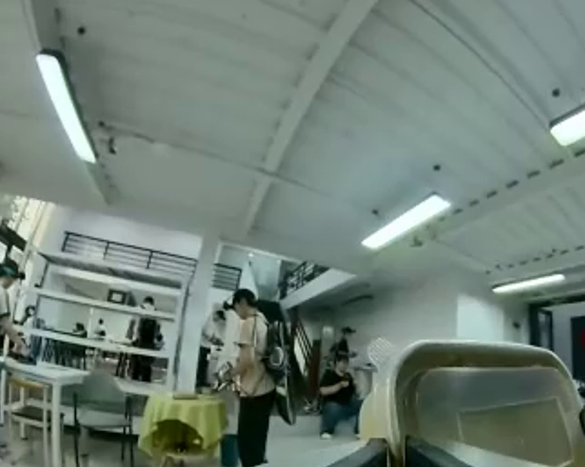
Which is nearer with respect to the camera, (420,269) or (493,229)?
(493,229)

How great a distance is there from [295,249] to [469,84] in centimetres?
304.7

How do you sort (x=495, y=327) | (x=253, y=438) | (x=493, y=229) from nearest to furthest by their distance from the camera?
(x=253, y=438)
(x=493, y=229)
(x=495, y=327)

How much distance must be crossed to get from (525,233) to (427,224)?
4.281 ft

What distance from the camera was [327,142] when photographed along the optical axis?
2.340 m

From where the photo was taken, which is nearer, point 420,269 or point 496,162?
point 496,162

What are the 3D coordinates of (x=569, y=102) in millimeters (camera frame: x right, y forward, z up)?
(1692, 1221, 1033)

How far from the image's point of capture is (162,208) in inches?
148.45

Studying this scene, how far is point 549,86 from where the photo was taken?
4.008 feet

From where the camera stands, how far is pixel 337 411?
3121 millimetres

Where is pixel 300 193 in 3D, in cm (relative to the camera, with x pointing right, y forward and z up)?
(8.1, 310.5, 43.4)

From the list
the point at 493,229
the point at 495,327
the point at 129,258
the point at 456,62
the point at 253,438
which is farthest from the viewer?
the point at 129,258

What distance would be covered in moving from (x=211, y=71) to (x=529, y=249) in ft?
13.534

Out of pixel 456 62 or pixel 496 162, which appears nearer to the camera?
pixel 456 62

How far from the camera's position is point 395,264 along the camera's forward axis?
4.126m

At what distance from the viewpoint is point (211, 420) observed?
5.854 feet

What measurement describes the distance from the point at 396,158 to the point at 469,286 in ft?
9.072

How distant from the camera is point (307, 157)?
2563mm

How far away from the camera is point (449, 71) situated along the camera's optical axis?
1.476 m

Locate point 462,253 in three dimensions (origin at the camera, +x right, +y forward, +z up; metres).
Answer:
(2.392, 3.441, -0.197)

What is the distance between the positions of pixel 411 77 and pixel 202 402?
8.693ft

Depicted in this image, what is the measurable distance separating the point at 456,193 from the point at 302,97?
1.723 m

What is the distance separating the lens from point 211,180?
3162mm
